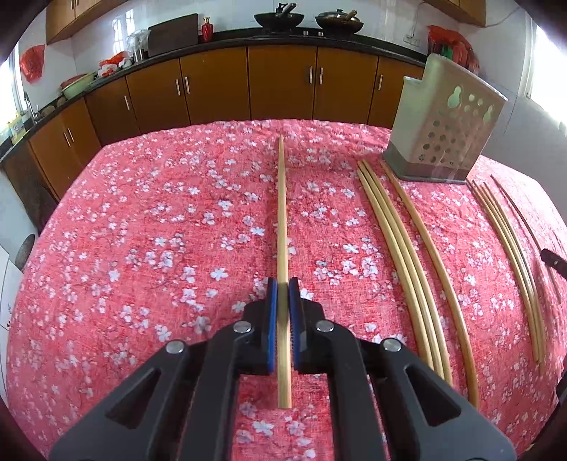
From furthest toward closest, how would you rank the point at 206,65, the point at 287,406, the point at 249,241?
the point at 206,65, the point at 249,241, the point at 287,406

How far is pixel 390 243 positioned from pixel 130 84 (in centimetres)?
149.2

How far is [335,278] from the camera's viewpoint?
0.449 ft

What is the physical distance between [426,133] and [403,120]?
3.2cm

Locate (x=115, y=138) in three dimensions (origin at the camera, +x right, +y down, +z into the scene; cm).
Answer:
(-117.1, -65.3, 108.2)

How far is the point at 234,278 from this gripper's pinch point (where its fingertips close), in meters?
0.032

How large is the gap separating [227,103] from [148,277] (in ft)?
4.081

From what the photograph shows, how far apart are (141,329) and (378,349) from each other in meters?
0.134

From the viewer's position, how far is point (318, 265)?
14.3 cm

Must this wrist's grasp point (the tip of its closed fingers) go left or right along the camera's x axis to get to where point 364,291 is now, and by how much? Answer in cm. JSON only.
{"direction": "right", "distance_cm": 5.3}

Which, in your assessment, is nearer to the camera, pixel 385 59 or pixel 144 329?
pixel 144 329

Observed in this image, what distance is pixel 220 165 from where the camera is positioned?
0.214m

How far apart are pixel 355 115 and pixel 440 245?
4.351ft

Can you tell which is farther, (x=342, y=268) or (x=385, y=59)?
(x=385, y=59)

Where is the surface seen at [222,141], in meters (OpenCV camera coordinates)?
(-0.075, -0.112, 0.248)

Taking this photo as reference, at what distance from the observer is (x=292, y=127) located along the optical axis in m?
0.272

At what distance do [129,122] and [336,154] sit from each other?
146.6cm

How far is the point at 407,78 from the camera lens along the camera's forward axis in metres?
0.152

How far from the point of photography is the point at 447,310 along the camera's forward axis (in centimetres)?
11.7

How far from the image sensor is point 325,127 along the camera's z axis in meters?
0.277

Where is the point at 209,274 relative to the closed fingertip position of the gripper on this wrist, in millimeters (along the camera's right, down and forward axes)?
(-48, -7, 6)

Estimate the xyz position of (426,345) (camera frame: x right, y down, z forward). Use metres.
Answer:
(0.090, 0.071, 0.100)

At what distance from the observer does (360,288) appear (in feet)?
0.434

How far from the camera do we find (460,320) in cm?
10.6

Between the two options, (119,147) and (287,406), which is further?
(119,147)

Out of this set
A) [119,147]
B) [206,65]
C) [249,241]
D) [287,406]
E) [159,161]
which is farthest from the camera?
[206,65]

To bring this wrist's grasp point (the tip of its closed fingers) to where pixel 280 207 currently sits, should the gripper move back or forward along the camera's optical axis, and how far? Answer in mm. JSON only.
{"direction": "forward", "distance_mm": 37}
